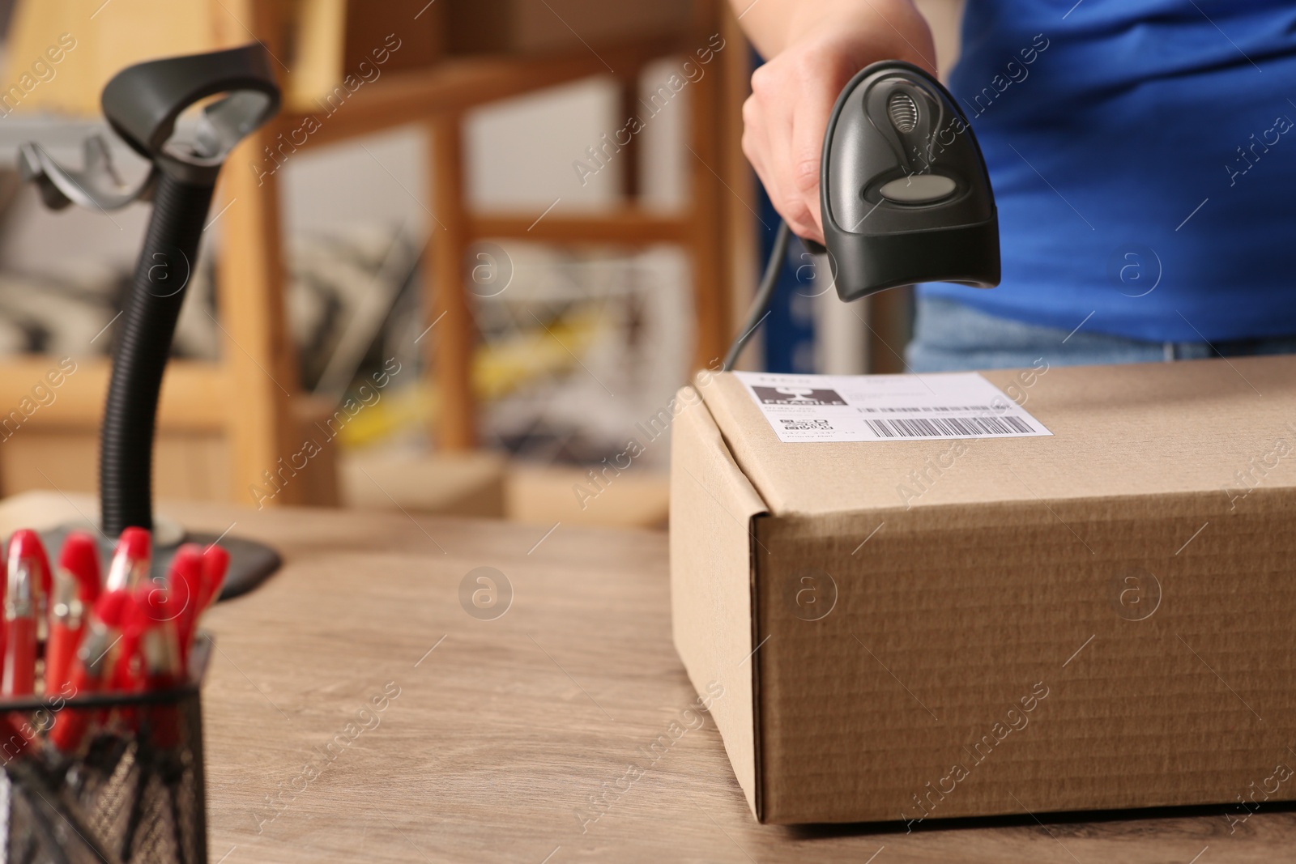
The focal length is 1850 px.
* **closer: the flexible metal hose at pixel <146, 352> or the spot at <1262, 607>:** spot at <1262, 607>
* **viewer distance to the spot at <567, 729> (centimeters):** 71
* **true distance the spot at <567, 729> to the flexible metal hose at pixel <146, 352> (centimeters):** 30
